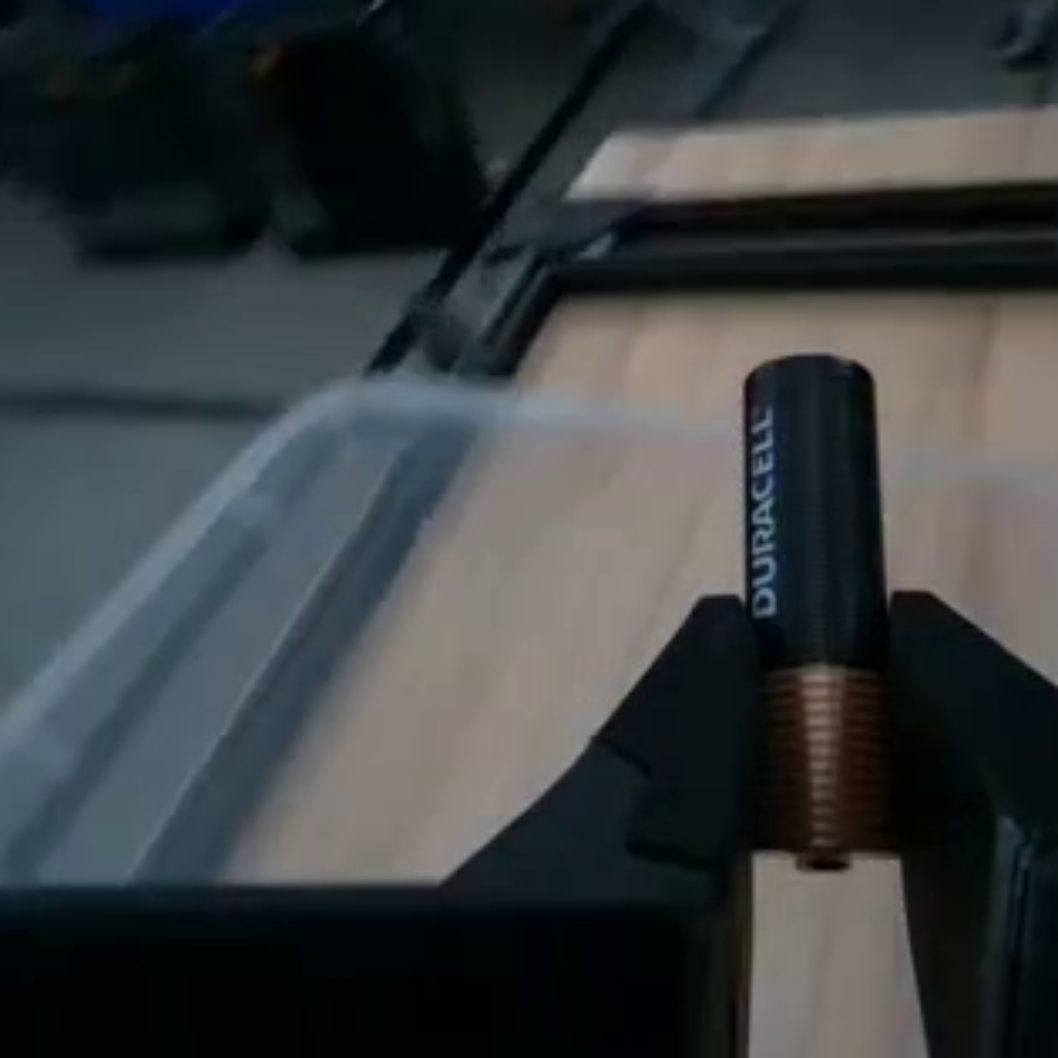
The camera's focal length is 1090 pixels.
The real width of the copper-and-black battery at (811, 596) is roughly 12 mm.
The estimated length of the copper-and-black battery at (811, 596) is 50 mm.
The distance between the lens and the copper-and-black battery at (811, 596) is 99 mm.
